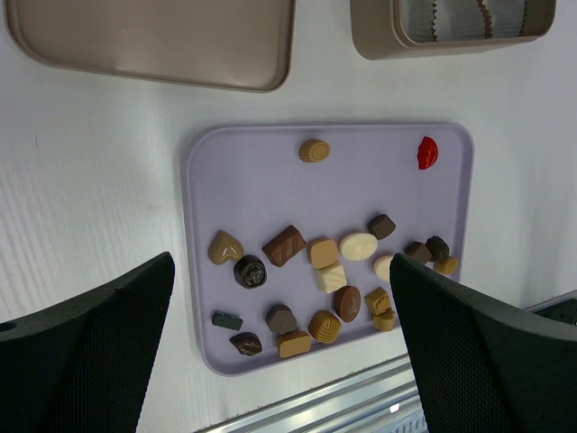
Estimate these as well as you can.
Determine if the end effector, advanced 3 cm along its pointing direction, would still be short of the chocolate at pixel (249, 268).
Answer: Yep
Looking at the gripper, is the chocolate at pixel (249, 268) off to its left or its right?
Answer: Left
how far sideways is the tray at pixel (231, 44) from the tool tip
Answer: Left 3.9 cm
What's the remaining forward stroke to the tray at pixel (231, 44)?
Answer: 19.1 cm
